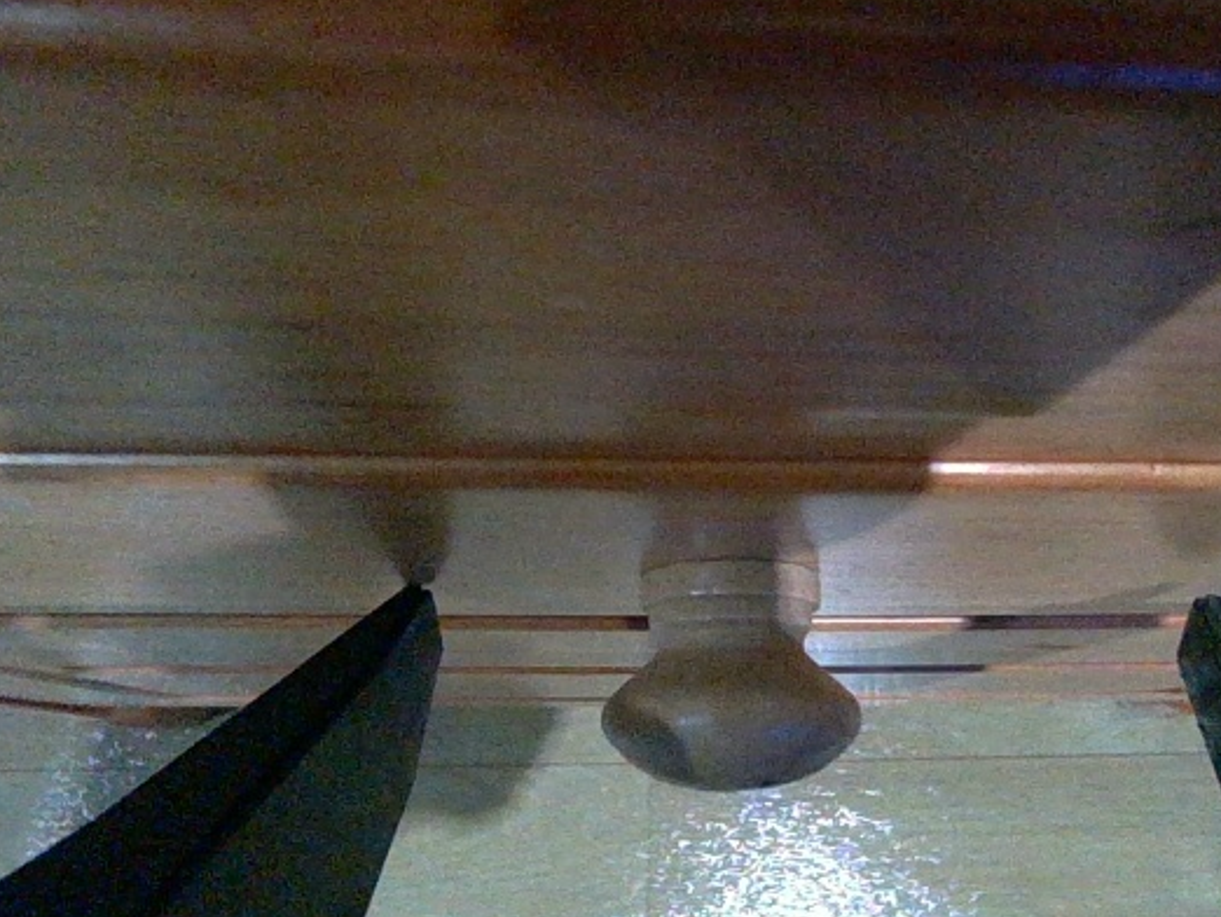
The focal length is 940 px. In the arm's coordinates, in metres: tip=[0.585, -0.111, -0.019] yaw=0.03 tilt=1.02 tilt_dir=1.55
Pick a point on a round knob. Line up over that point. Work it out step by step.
Round knob: at (730, 681)
Spot straight below the gripper: (806, 628)
Offset right in the image ≈ -0.009 m
Offset up in the image ≈ -0.008 m
Image right, in the arm's axes = (cos(yaw), sin(yaw)) = (cos(0.03), sin(0.03)) = (1.000, 0.030)
Image up, in the arm's axes = (-sin(yaw), cos(yaw)) = (-0.030, 1.000)
Move = offset right · image right + offset up · image up = -0.009 · (1.000, 0.030) + (-0.008) · (-0.030, 1.000) = (-0.009, -0.008) m
New position = tip + move = (0.585, -0.111) + (-0.009, -0.008) = (0.576, -0.119) m
Distance to move = √((-0.009)² + (-0.008)²) = 0.012 m
Lined up already (within 0.02 m)? 0.012 < 0.02, so yes
